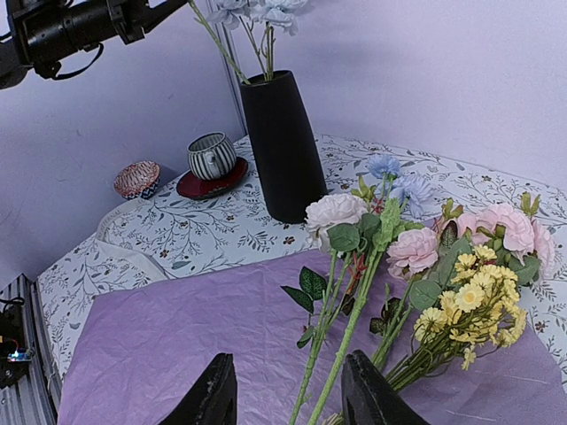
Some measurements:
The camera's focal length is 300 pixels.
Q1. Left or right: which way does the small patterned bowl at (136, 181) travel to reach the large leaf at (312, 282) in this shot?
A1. Right.

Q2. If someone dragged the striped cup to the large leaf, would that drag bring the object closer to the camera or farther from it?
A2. Closer.

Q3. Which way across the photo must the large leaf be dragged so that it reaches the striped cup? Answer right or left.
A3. Left.

